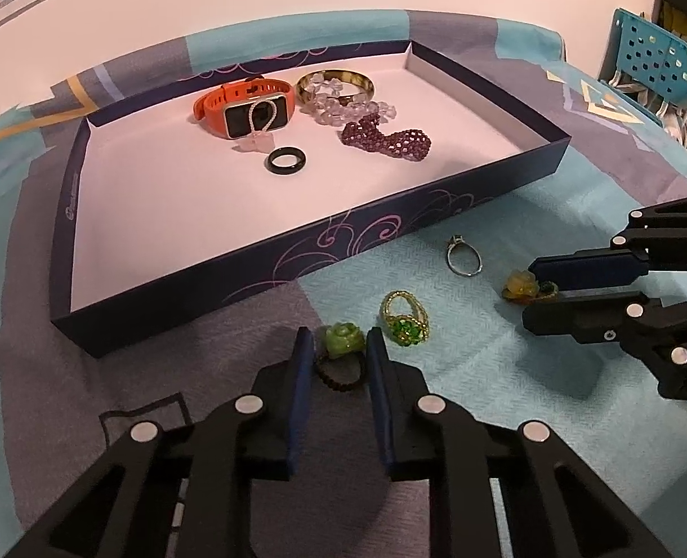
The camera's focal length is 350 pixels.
From the lens, point column 262, row 525 is about 9 centimeters away.
In the real scene, point column 472, row 371 and point column 262, row 525 are separated by 10 centimeters, point to point.
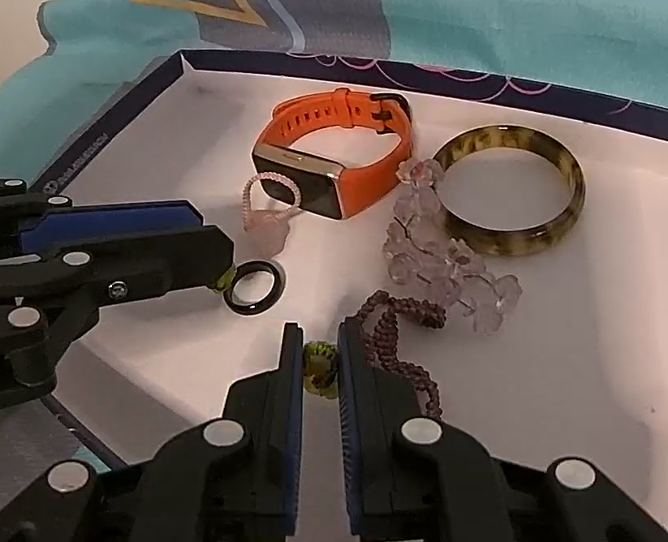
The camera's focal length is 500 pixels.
From the lens, point column 472, row 110 is about 19 centimeters away.
In the real scene, point column 369, row 461 and point column 472, row 110 are separated by 16 centimeters, point to point.
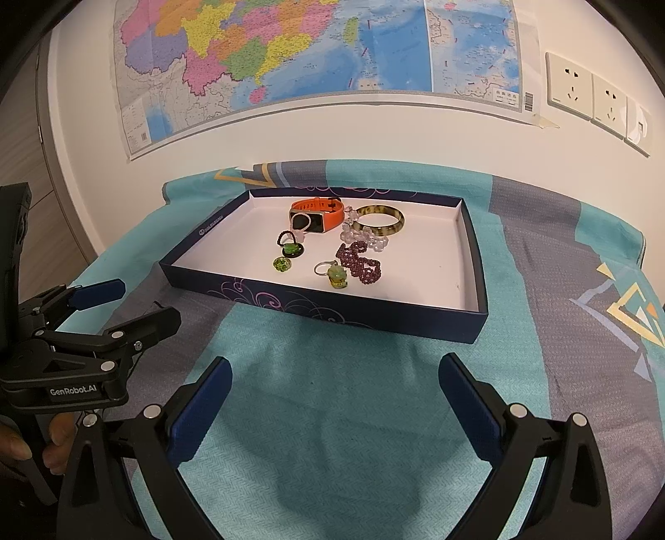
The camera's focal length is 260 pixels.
From the lens, point column 444, row 317 is about 15 centimeters away.
In the real scene, point column 410, row 341 and point column 444, row 317 are separated by 3 centimeters, point to point.
